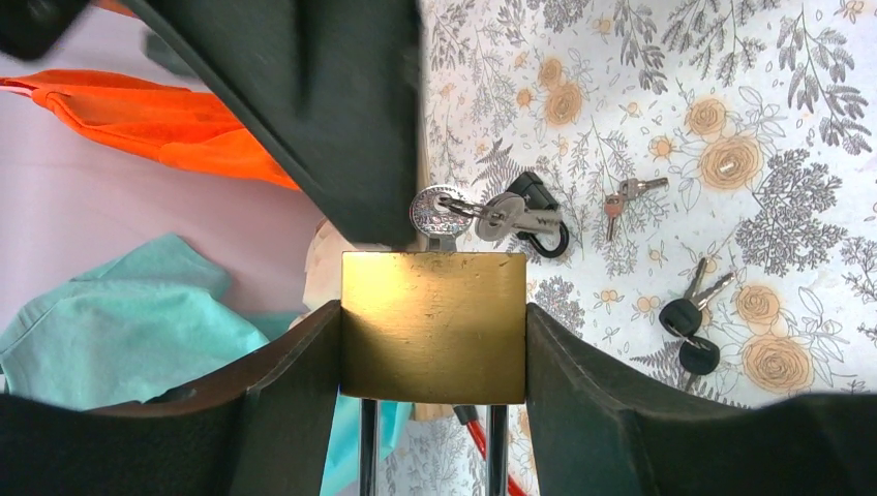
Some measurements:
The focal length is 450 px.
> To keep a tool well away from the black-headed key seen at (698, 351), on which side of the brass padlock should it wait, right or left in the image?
left
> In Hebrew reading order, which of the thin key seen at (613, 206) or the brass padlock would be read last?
the brass padlock
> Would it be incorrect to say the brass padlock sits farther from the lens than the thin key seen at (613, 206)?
yes
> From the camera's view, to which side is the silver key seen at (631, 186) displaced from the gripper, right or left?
right
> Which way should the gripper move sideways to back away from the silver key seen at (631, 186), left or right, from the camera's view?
left
